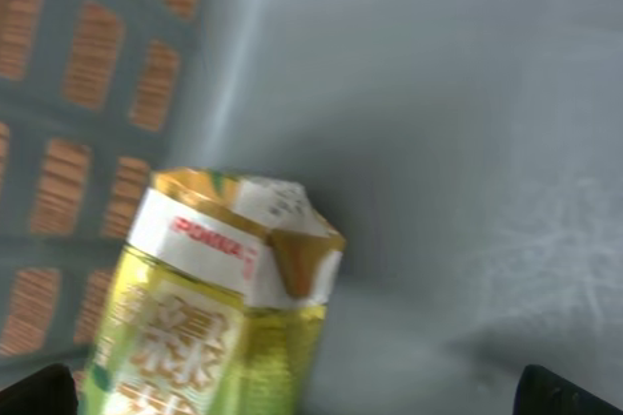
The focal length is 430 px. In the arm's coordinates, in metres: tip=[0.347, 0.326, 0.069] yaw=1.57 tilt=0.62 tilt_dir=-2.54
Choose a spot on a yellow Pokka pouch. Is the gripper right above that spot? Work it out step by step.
Yellow Pokka pouch: at (210, 326)
Where the gripper would land: (339, 349)
Offset right in the image ≈ -0.027 m
Offset up in the image ≈ 0.010 m
Image right, in the arm's axes = (cos(yaw), sin(yaw)) = (cos(1.57), sin(1.57)) = (0.001, 1.000)
Image up, in the arm's axes = (-sin(yaw), cos(yaw)) = (-1.000, 0.001)
Move = offset right * image right + offset up * image up = -0.027 * (0.001, 1.000) + 0.010 * (-1.000, 0.001) = (-0.010, -0.027) m
Target = tip + move = (0.347, 0.326) + (-0.010, -0.027) = (0.337, 0.299) m
Length of the move = sqrt((-0.010)^2 + (-0.027)^2) = 0.029 m
Lined up (within 0.02 m)? 0.029 >= 0.02, so no
